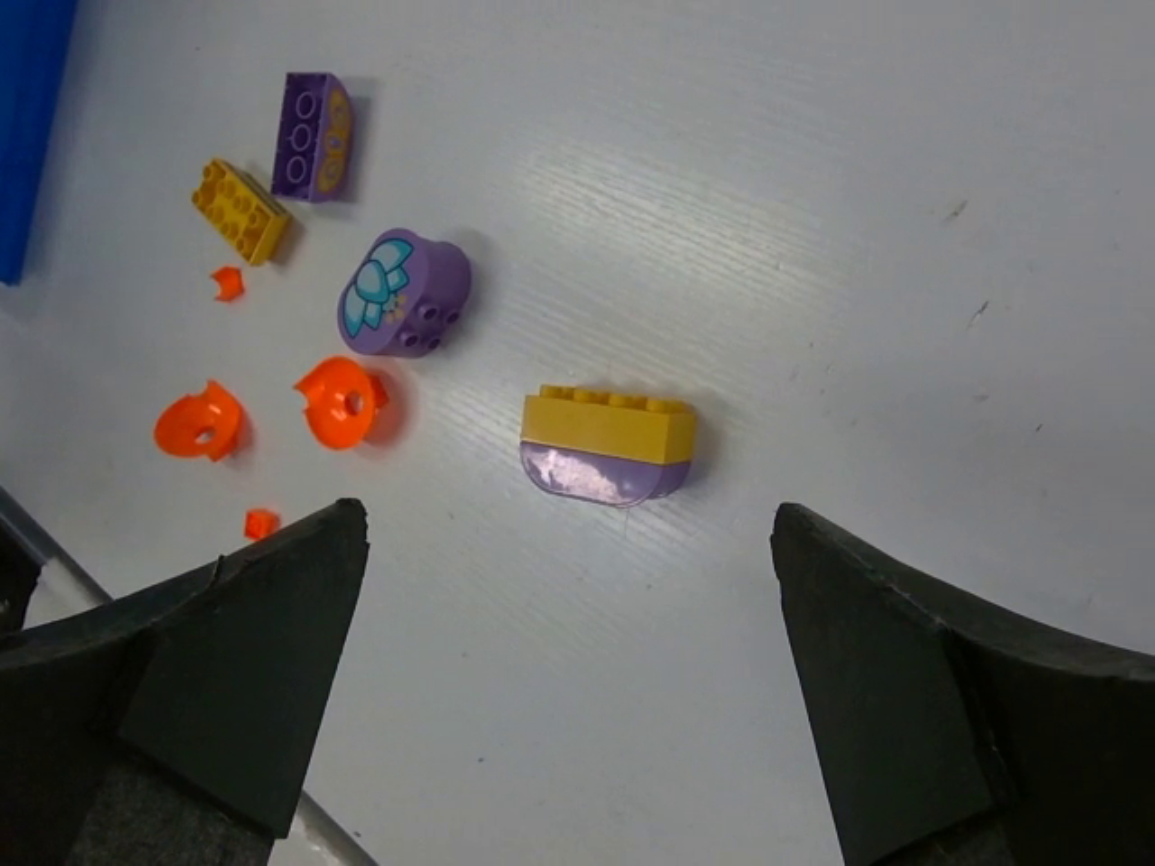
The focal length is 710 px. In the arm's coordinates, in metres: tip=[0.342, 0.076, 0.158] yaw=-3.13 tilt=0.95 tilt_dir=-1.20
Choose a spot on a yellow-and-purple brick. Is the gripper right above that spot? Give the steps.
Yellow-and-purple brick: at (607, 444)
Going straight down, the gripper lands at: (750, 473)
Error right in the image ≈ -0.047 m
Error up in the image ≈ 0.012 m
Image right, in the arm's axes = (cos(yaw), sin(yaw)) = (cos(-3.13), sin(-3.13)) = (-1.000, -0.012)
Image up, in the arm's axes = (-sin(yaw), cos(yaw)) = (0.012, -1.000)
Move = error right · image right + error up · image up = -0.047 · (-1.000, -0.012) + 0.012 · (0.012, -1.000) = (0.047, -0.011) m
Goal = tip + move = (0.342, 0.076) + (0.047, -0.011) = (0.389, 0.065) m
Distance to move = √(0.047² + (-0.011)²) = 0.048 m
Lined up (within 0.02 m)? 0.048 ≥ 0.02, so no
